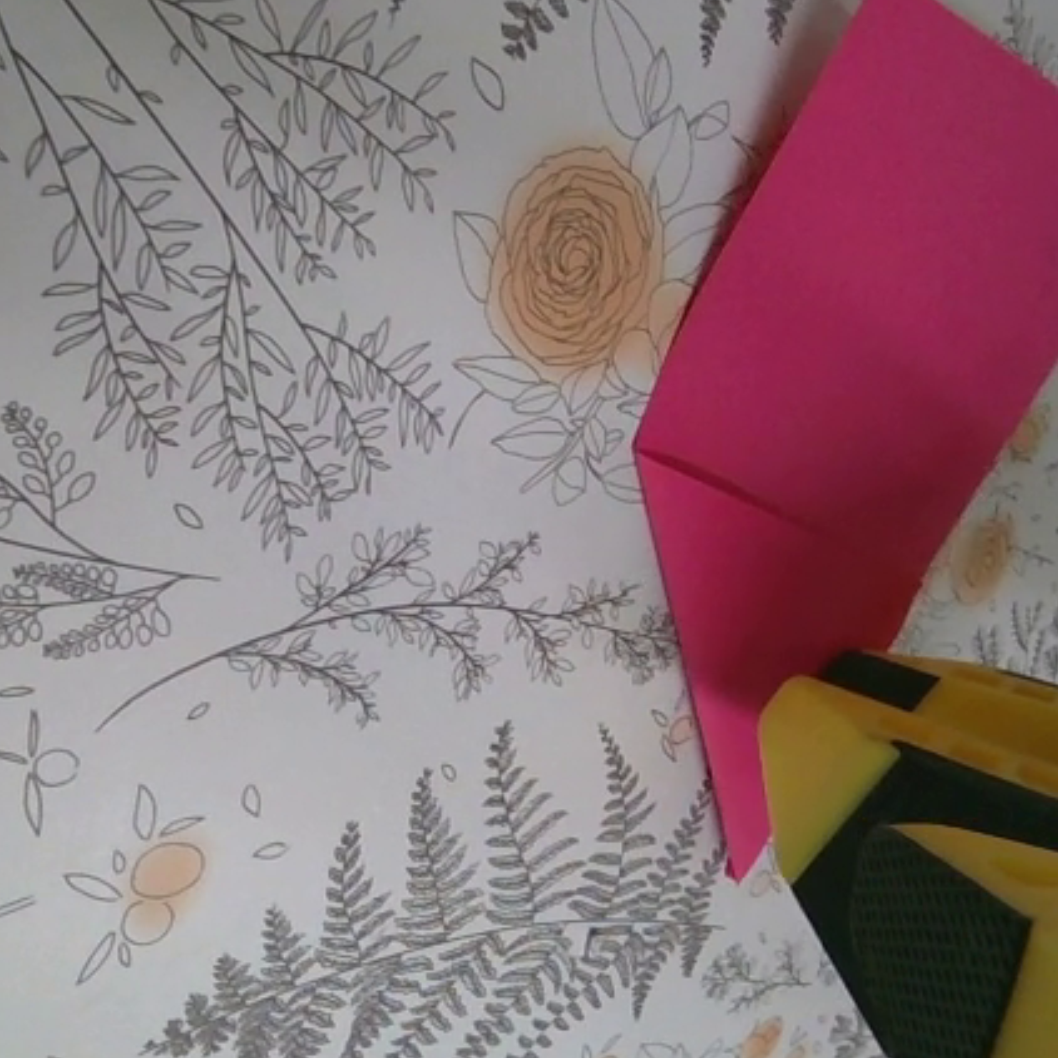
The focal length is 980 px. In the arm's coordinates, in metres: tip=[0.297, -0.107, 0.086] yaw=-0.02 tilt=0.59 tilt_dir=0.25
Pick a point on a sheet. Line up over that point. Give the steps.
Sheet: pixel (881, 344)
Where the gripper would land: (150, 624)
Gap right in the image ≈ 0.159 m
Gap up in the image ≈ 0.032 m
Image right, in the arm's axes = (cos(yaw), sin(yaw)) = (cos(-0.02), sin(-0.02)) = (1.000, -0.020)
Image up, in the arm's axes = (-sin(yaw), cos(yaw)) = (0.020, 1.000)
Move = gap right · image right + gap up · image up = 0.159 · (1.000, -0.020) + 0.032 · (0.020, 1.000) = (0.160, 0.029) m
Goal = tip + move = (0.297, -0.107) + (0.160, 0.029) = (0.457, -0.078) m
Distance to move = √(0.160² + 0.029²) = 0.163 m
Lined up before moving (within 0.02 m)? 0.163 ≥ 0.02, so no
